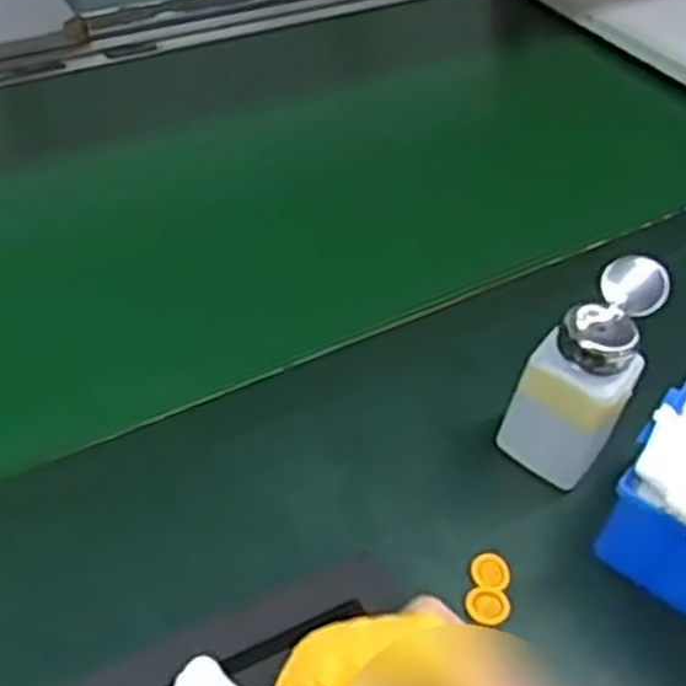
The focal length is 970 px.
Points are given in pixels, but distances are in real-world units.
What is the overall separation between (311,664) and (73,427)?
2.098 ft

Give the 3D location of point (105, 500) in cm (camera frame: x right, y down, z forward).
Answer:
(-12.4, 8.2, 50.7)

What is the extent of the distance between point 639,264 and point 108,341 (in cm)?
49.3

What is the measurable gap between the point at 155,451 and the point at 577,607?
23.6 centimetres

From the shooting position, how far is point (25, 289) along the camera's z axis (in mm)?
860

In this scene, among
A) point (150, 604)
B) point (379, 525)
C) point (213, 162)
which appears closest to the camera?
point (150, 604)

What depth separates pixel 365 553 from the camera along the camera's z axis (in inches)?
20.27

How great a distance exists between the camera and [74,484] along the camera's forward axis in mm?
510

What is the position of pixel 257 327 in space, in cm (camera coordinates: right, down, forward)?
(-7.3, -1.4, 81.9)

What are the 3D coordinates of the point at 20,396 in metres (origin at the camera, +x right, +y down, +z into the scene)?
(-0.288, 0.047, 0.853)

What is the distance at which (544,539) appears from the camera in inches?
21.19

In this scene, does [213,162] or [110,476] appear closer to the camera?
[110,476]

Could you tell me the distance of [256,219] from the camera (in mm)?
809

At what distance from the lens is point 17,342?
85.7cm

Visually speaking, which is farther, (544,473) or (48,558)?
(544,473)

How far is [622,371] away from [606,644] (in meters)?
0.137

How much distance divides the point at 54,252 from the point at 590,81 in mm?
542

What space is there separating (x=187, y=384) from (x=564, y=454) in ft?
1.220

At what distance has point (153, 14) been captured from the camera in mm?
919

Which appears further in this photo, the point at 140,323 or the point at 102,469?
the point at 140,323

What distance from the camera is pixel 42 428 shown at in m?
0.847

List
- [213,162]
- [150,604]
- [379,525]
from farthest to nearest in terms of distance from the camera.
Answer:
[213,162]
[379,525]
[150,604]

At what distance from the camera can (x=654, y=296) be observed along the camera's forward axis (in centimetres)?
51.5
